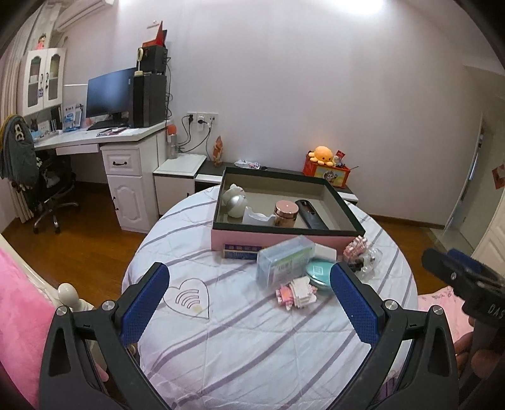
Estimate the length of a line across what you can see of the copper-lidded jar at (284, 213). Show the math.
Real span: about 4.3 cm
Edge pixels: (274, 211), (296, 216)
Span in pixels = sqrt((296 - 274)^2 + (216 - 211)^2) = 23 px
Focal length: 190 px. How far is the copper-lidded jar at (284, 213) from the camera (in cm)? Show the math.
Depth = focal length * real span / span in pixels = 190 * 4.3 / 23 = 35.5 cm
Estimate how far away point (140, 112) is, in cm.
101.5
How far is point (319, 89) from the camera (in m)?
1.212
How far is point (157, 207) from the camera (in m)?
1.343
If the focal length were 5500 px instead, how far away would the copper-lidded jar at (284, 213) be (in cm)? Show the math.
Depth = focal length * real span / span in pixels = 5500 * 4.3 / 23 = 1028.3 cm
